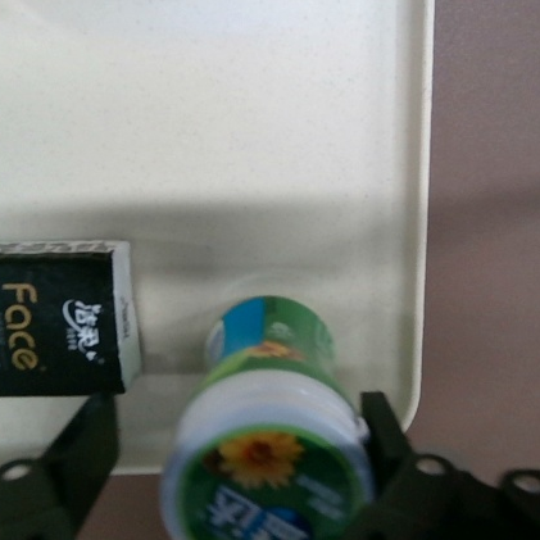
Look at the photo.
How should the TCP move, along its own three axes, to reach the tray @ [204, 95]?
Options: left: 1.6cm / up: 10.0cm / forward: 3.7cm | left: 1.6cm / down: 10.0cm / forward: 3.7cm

left: 1.6cm / up: 10.0cm / forward: 3.7cm

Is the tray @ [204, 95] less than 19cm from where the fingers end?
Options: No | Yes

Yes

